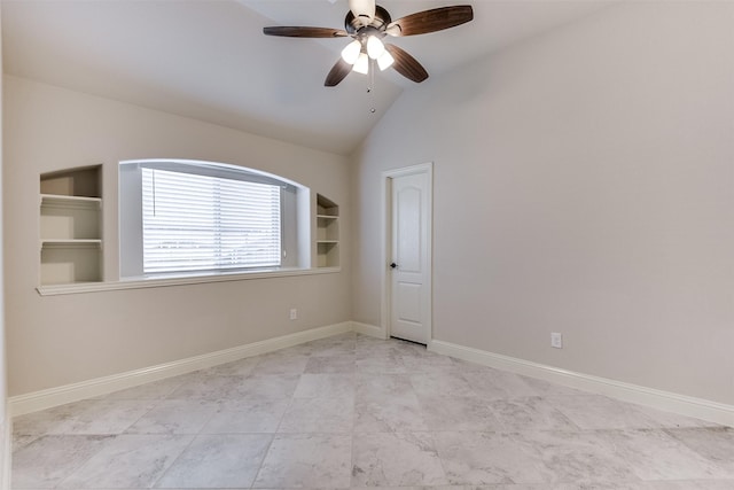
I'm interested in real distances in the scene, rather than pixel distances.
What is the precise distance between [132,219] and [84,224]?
35 cm

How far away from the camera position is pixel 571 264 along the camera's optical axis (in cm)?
277

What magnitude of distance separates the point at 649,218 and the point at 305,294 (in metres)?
3.49

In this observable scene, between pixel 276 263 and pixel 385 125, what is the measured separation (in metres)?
2.29

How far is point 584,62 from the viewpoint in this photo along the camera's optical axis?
2.67 metres

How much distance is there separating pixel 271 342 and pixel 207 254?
1249mm

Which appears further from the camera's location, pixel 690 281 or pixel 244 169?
pixel 244 169

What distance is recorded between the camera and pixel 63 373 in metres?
2.52

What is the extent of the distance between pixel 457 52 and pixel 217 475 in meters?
3.84

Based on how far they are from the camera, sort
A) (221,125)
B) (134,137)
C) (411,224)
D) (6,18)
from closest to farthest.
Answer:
(6,18) → (134,137) → (221,125) → (411,224)

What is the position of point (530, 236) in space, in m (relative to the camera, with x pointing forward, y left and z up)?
(2.99, -1.51, 0.07)

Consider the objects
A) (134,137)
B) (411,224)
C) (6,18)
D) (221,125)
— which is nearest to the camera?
(6,18)

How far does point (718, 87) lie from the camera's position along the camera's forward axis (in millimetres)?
2160

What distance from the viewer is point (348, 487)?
165 centimetres

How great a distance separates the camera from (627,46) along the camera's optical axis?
2.47 m

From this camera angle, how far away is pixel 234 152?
3523 mm

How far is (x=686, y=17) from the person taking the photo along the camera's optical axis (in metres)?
2.25

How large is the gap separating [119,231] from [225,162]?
1172 mm

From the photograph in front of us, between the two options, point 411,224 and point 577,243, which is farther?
point 411,224

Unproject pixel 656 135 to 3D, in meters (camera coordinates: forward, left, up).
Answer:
(2.38, -2.13, 0.80)

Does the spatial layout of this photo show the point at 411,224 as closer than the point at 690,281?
No

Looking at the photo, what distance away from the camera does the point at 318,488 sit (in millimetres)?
1645

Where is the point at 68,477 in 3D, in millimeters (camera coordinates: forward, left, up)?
(1706, 1577, -1229)
